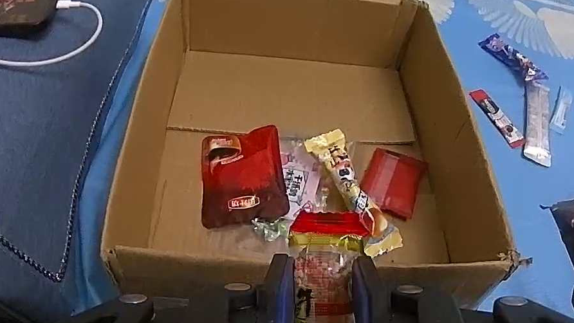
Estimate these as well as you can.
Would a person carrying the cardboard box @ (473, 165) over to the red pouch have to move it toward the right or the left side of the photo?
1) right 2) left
2)
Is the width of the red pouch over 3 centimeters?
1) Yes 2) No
1)
